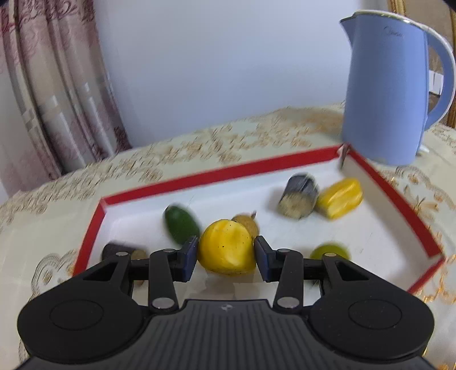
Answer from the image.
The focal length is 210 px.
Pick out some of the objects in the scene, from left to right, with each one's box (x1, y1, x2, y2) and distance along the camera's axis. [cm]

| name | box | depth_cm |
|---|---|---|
| white box with red rim | [74, 147, 444, 304] | 16.6 |
| green avocado | [163, 205, 201, 246] | 18.3 |
| green lime | [310, 242, 351, 260] | 14.2 |
| yellow pepper | [316, 178, 363, 219] | 18.7 |

